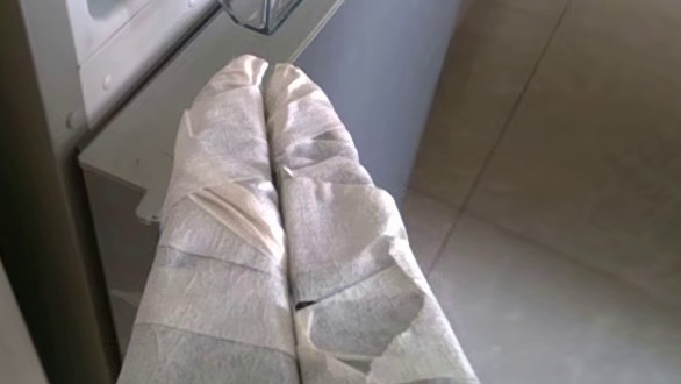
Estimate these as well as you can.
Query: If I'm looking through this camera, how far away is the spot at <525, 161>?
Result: 56.7 inches
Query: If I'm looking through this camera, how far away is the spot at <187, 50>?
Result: 16.5 inches
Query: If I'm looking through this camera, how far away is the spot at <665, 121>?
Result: 60.3 inches
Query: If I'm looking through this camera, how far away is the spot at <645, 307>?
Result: 50.7 inches
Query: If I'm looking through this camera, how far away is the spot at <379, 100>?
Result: 28.7 inches
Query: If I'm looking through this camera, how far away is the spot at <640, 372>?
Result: 48.1 inches
